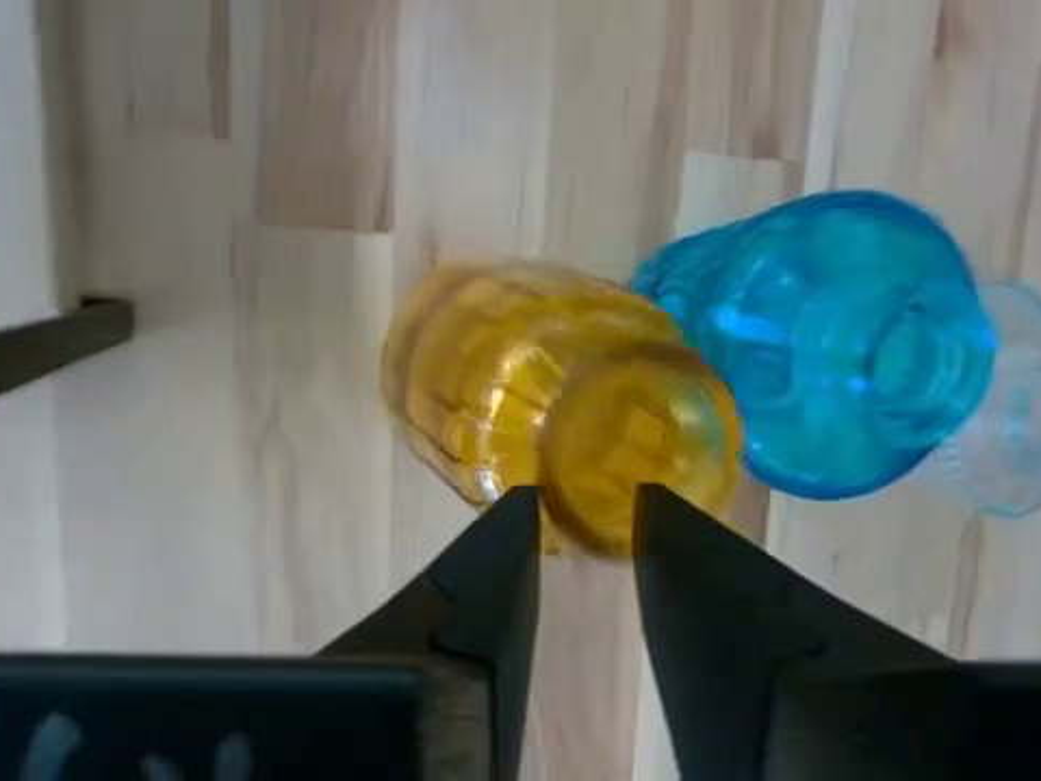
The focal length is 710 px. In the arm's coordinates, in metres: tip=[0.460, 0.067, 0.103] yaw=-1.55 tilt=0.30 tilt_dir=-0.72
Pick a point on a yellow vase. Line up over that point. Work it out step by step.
Yellow vase: at (554, 393)
Spot straight below the gripper: (596, 519)
Offset right in the image: about -0.007 m
Offset up in the image: about 0.019 m
Image right, in the arm's axes = (cos(yaw), sin(yaw)) = (cos(-1.55), sin(-1.55)) = (0.021, -1.000)
Image up, in the arm's axes = (-sin(yaw), cos(yaw)) = (1.000, 0.021)
Move = offset right * image right + offset up * image up = -0.007 * (0.021, -1.000) + 0.019 * (1.000, 0.021) = (0.019, 0.007) m
Goal = tip + move = (0.460, 0.067) + (0.019, 0.007) = (0.479, 0.074) m
Distance to move = sqrt(0.019^2 + 0.007^2) = 0.02025 m
Lined up to begin with (within 0.02 m)? 0.02025 >= 0.02, so no
